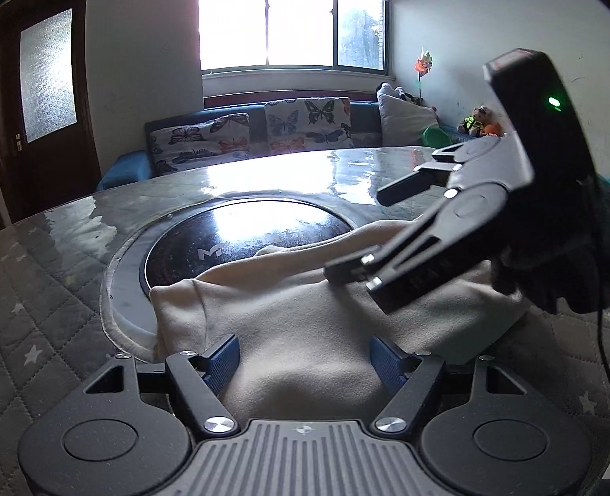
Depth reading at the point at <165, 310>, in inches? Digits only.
6.9
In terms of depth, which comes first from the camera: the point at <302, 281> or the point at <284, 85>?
point at <302, 281>
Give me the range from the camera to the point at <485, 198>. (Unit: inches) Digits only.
4.9
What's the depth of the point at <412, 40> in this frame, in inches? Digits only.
89.8
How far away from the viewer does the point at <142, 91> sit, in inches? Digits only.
58.0
